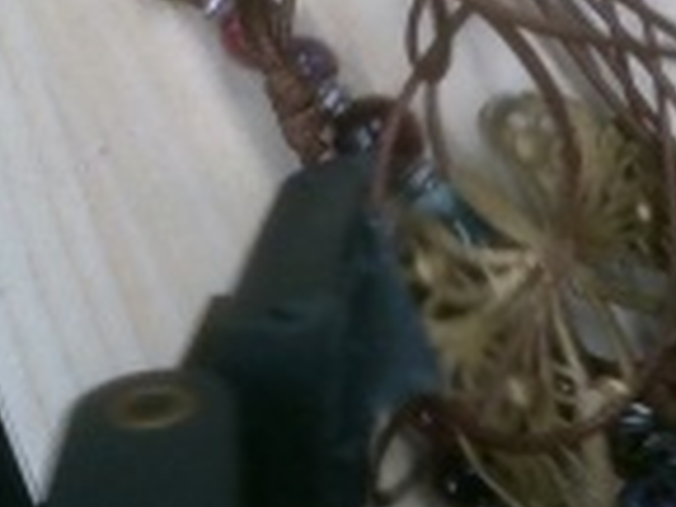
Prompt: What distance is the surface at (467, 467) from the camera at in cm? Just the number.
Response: 10.6

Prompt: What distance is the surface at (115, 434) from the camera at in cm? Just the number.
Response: 6.7

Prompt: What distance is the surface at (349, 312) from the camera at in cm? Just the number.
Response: 7.9

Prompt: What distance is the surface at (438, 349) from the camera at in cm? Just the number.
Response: 9.3

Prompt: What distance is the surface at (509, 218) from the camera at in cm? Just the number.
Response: 10.4

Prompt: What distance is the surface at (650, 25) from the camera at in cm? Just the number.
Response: 11.3

